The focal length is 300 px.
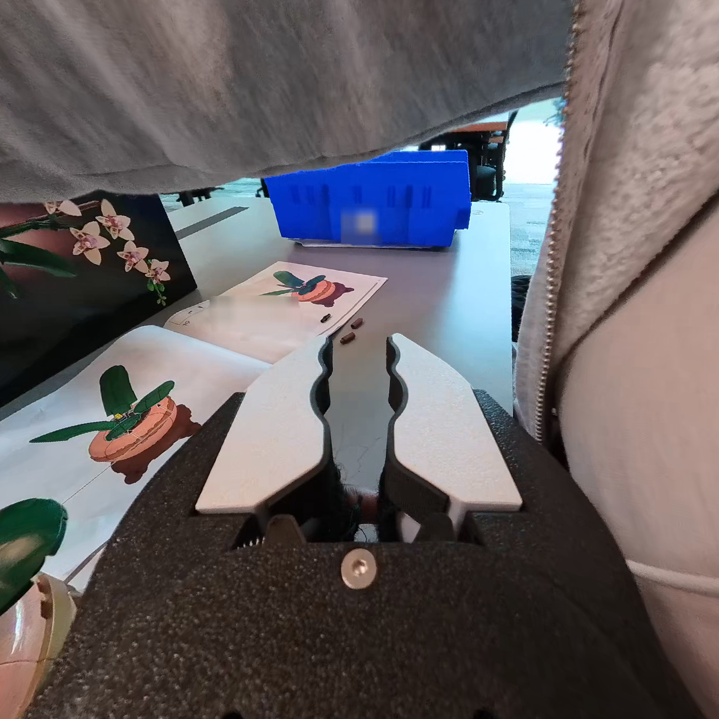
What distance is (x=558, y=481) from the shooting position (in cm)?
6.7

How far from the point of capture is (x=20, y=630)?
0.080 m

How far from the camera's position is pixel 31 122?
0.119m

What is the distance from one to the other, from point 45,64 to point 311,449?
16.4 centimetres

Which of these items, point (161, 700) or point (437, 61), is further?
point (437, 61)

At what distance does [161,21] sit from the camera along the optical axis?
0.327ft

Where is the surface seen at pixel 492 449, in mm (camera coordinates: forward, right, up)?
(74, 33, -22)

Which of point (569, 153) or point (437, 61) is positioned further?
point (437, 61)

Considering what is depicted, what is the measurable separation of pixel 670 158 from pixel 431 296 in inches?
11.05

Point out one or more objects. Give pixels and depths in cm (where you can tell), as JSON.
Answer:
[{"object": "open instruction booklet", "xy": [128, 373], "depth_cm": 26.1}, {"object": "darker peg", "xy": [326, 317], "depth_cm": 31.5}, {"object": "grey table", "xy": [447, 311], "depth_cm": 31.7}, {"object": "zipped jacket", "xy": [622, 272], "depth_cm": 9.3}, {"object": "green leaf", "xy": [23, 545], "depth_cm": 8.0}, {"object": "blue bin", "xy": [369, 202]}]

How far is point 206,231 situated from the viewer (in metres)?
0.586

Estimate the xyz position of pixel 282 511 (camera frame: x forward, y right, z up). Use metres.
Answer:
(0.065, -0.017, -0.033)

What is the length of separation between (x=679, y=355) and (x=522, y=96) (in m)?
0.114

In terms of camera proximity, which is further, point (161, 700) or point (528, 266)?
point (528, 266)

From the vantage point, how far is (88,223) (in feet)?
0.887

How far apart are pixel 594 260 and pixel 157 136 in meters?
0.173

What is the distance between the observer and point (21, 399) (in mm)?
248

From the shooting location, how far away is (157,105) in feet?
0.387
